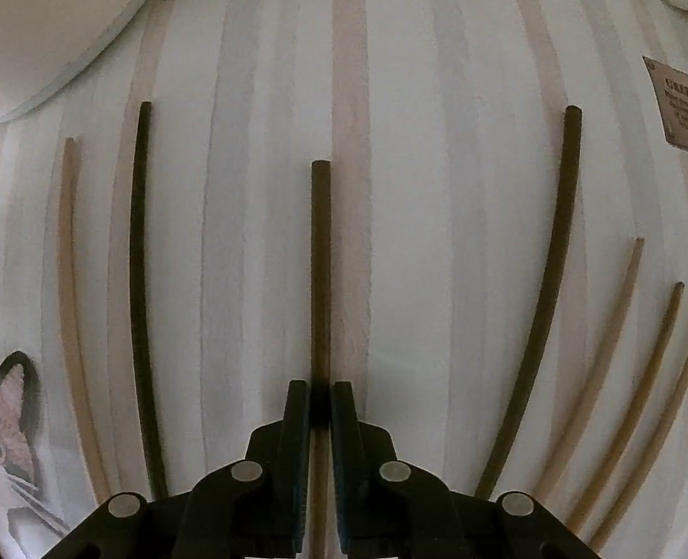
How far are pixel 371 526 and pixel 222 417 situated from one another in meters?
0.080

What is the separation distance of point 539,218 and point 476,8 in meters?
0.092

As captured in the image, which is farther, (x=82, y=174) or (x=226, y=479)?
(x=82, y=174)

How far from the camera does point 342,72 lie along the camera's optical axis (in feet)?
0.430

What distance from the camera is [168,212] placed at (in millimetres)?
131

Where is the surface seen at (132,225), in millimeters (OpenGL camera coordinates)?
(-77, 20, -130)

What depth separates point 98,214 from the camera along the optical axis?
0.431 feet

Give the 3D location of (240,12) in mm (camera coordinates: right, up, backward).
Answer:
(-40, 110, -132)

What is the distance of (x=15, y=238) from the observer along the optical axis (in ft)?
0.431

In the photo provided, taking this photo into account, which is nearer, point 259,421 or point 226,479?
point 226,479

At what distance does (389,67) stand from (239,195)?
0.238 feet

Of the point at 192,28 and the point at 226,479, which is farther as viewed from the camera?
the point at 192,28

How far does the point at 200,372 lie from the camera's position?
0.130 meters

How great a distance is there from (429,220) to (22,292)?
0.170 m

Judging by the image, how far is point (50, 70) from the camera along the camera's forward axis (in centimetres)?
13.1

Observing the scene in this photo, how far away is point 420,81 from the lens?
13.1cm

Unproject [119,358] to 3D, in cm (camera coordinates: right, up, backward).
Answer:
(-8.4, -2.9, -13.0)

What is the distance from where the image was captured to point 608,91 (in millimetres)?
131

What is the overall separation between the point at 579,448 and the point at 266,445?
12.2cm

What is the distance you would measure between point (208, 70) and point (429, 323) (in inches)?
4.91

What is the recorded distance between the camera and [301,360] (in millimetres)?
129
